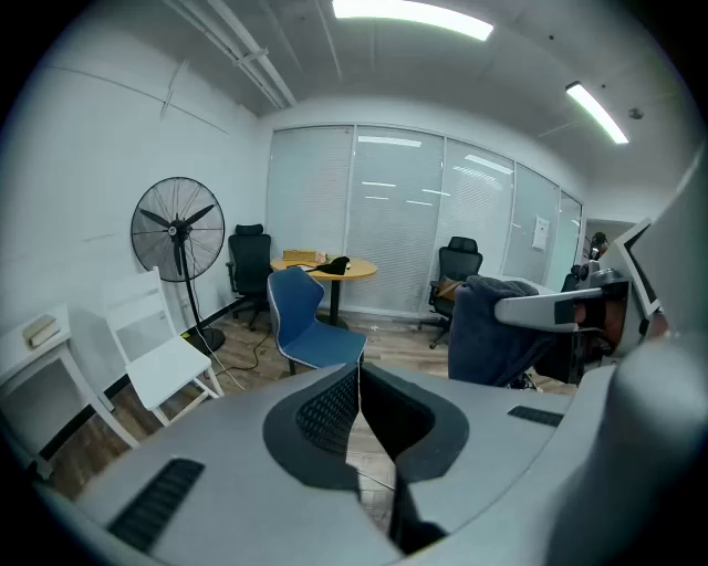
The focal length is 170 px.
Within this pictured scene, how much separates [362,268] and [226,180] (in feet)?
5.732

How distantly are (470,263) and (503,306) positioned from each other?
1.980 metres

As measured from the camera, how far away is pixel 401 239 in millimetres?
1891

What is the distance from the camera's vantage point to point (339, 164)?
1.702 m

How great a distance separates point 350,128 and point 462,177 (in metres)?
1.466

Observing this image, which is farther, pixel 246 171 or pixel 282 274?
pixel 246 171

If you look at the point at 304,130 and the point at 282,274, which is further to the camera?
the point at 304,130

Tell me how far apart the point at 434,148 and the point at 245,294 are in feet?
8.635

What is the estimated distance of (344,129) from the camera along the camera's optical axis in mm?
1578

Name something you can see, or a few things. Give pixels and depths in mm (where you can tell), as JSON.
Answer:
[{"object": "standing fan", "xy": [178, 230]}, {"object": "round wooden table", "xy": [360, 269]}, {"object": "blue chair", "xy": [310, 331], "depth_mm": 986}]

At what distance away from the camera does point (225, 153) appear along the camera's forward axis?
4.026ft

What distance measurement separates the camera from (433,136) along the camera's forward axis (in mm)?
1508

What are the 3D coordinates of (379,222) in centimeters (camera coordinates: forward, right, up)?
(185.7, 28.6, 68.1)

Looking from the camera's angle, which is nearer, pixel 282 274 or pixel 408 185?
pixel 282 274

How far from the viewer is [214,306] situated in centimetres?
154.0

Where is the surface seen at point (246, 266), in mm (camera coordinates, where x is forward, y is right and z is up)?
(1757, -1284, 171)

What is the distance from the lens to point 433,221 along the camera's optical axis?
70.60 inches

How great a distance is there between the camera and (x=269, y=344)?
1384 mm
